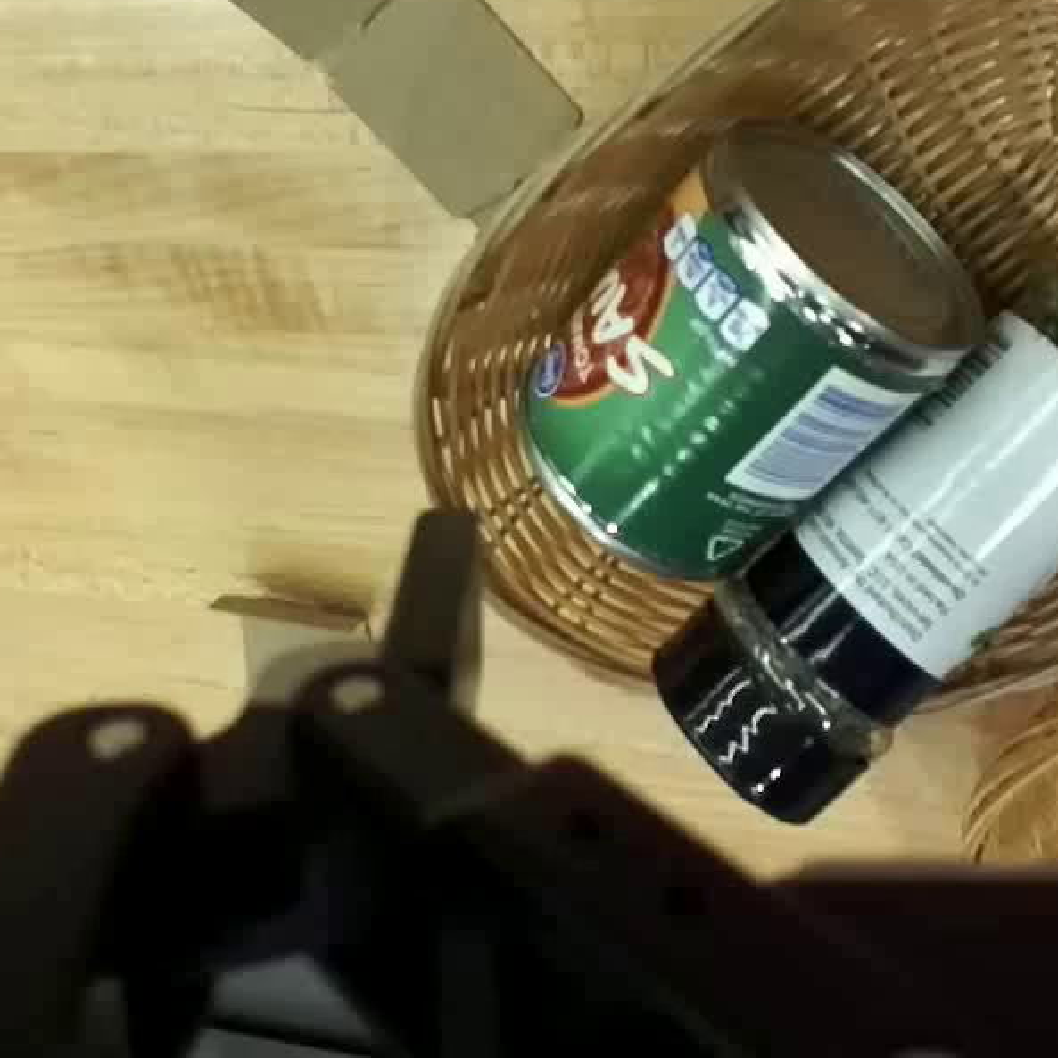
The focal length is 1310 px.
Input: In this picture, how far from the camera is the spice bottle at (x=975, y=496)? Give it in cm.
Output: 25.8 cm
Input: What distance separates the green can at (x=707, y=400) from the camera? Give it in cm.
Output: 24.9 cm
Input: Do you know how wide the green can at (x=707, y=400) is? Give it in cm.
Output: 6.1 cm
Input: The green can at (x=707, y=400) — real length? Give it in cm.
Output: 9.7 cm
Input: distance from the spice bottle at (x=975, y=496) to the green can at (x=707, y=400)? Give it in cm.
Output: 5.7 cm
